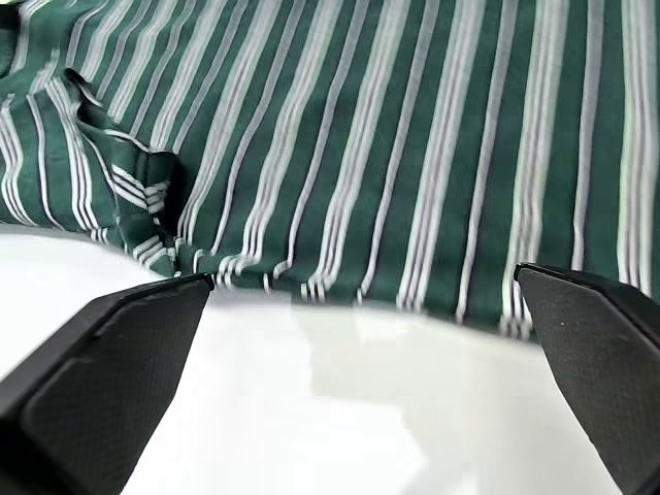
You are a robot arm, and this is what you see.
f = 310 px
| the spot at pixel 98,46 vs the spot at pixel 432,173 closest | spot at pixel 432,173 |
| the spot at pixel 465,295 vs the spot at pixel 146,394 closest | spot at pixel 146,394 |
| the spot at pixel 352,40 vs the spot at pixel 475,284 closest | spot at pixel 475,284 |
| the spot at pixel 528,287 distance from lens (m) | 0.096 |
